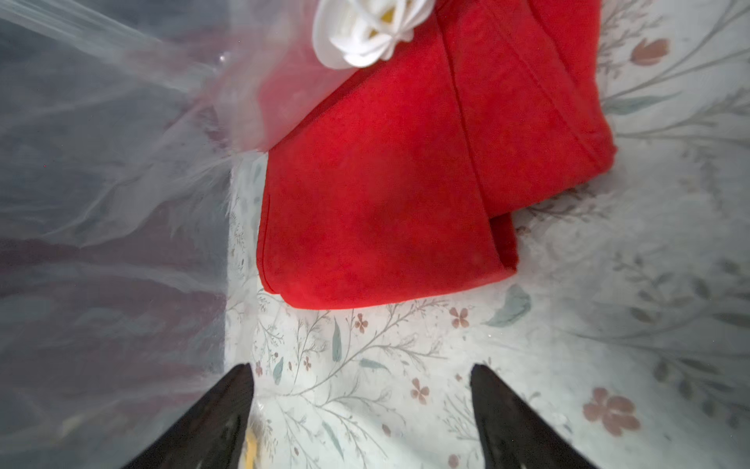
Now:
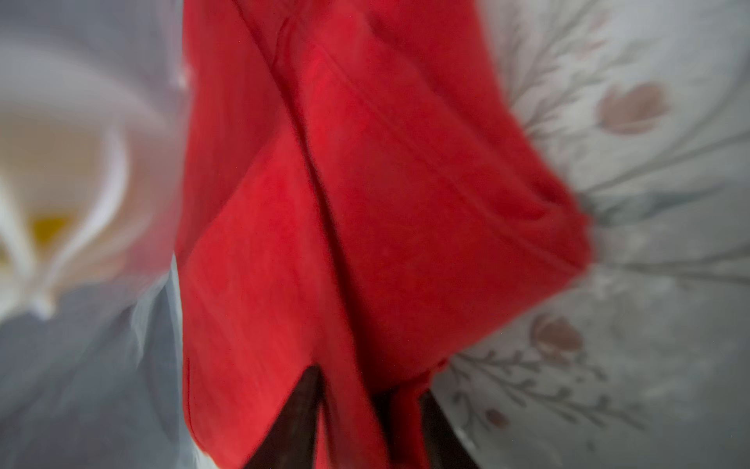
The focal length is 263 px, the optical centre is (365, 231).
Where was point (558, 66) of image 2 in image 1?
[618, 25]
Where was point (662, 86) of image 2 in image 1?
[668, 40]
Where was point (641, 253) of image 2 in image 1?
[633, 127]
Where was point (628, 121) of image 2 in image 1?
[647, 58]
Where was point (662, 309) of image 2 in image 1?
[635, 155]
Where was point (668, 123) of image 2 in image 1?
[665, 60]
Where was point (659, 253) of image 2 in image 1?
[642, 126]
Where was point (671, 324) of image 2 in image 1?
[637, 162]
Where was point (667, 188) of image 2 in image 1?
[655, 93]
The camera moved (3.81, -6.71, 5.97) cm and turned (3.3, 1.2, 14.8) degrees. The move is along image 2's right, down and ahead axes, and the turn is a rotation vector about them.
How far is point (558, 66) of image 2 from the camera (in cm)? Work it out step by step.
Match in image 1: (618, 25)
Lens distortion: small, but non-square pixels can throw off triangulation
Depth by eye ≈ 6.7 cm
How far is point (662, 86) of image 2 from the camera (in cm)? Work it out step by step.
Match in image 1: (668, 40)
Lens distortion: small, but non-square pixels can throw off triangulation
Depth by eye ≈ 5.5 cm
